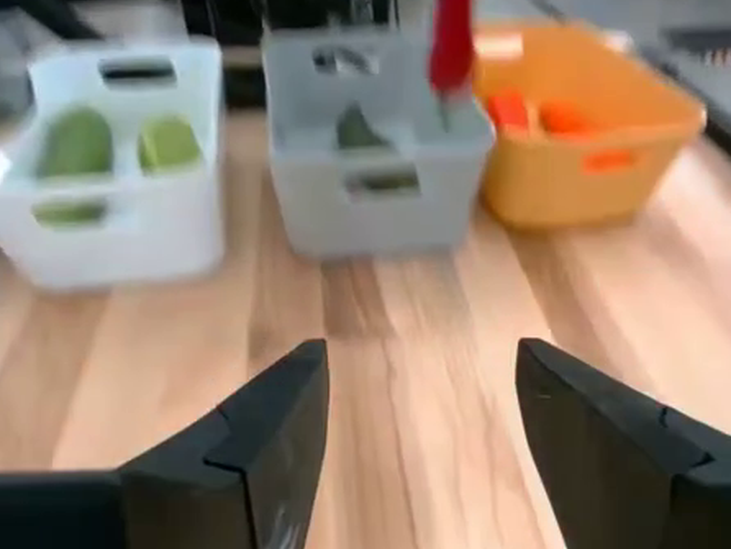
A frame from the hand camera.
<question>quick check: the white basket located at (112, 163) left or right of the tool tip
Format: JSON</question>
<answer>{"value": "left"}</answer>
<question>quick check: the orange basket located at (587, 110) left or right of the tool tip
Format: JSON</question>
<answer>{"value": "right"}</answer>
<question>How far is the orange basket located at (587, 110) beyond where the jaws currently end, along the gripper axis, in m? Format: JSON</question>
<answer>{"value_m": 0.379}</answer>
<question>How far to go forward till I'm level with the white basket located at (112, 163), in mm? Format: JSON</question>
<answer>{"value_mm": 308}</answer>
